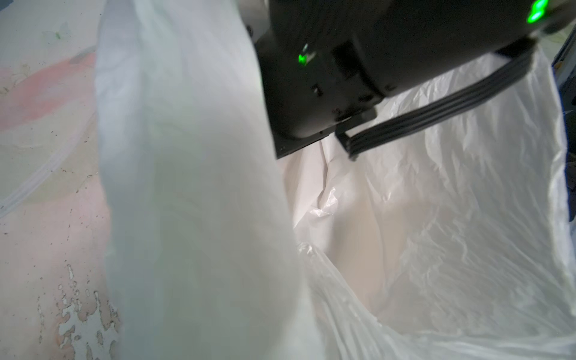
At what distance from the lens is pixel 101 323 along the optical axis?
0.695ft

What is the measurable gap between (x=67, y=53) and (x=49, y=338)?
356 mm

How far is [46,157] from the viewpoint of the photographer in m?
0.259

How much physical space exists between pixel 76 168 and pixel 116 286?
153mm

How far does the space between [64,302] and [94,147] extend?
0.173 m

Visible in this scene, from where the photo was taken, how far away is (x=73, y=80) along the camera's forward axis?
28.8cm

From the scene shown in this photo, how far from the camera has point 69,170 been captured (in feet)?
0.836

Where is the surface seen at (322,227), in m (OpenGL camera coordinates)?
(0.045, -0.035, -0.223)

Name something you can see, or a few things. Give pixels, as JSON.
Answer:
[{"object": "ribbed black hose", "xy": [436, 115]}]

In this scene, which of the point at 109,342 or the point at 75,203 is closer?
the point at 109,342

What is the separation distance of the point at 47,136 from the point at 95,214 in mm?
131

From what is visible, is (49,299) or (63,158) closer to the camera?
(49,299)

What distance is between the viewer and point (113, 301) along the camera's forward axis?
0.217m

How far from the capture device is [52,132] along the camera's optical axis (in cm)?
26.8

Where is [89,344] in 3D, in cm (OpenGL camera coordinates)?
(-19.9, -14.4, -20.7)

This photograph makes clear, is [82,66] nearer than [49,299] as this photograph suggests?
No

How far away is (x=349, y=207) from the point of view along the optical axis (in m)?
0.231

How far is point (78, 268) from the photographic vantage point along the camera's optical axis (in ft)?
0.741
